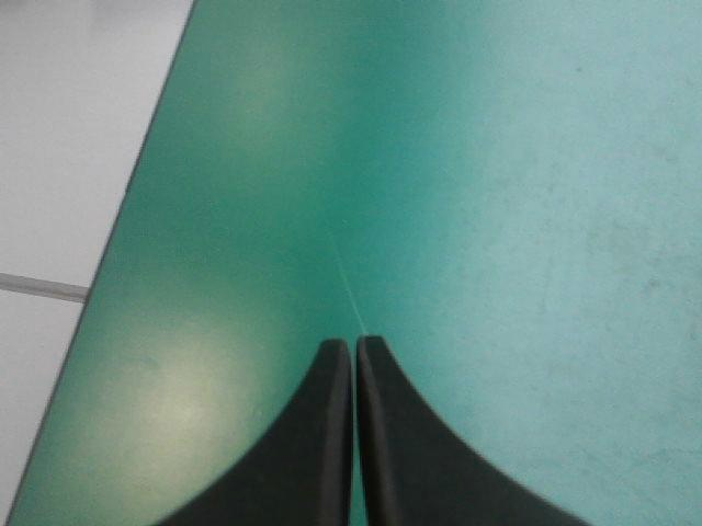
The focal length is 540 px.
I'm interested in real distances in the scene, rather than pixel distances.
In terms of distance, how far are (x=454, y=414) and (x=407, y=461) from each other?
23.6cm

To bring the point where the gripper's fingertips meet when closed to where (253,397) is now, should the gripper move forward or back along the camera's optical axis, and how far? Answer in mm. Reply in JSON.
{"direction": "forward", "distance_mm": 180}

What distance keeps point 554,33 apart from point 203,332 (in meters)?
0.28

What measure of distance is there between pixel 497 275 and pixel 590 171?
0.268ft

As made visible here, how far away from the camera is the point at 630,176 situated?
311 millimetres

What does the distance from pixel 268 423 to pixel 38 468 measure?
0.13m

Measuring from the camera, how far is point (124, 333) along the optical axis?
31.6 cm

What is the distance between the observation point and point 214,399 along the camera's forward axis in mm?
301

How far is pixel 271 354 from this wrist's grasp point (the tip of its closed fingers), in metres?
0.19

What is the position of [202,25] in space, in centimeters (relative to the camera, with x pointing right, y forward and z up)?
(-9.7, 36.6, 14.1)

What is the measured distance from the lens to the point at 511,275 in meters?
0.30

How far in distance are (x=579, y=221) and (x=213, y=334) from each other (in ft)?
0.71

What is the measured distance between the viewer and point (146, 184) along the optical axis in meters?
0.34

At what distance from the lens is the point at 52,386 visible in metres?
0.31

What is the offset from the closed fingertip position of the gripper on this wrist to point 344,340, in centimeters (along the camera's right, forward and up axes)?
(-0.3, 18.2, -2.7)

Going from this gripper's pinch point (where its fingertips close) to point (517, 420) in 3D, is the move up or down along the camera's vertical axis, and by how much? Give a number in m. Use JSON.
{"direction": "down", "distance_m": 0.066}

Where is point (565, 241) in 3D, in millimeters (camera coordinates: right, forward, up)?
(122, 306, -3)

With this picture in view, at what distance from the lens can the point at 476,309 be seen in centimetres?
30.4

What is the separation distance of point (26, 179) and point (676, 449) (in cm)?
40.4

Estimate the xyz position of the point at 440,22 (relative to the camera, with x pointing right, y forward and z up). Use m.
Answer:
(0.060, 0.348, 0.136)

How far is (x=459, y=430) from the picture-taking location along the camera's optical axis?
0.29m

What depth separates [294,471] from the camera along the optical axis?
7.0cm
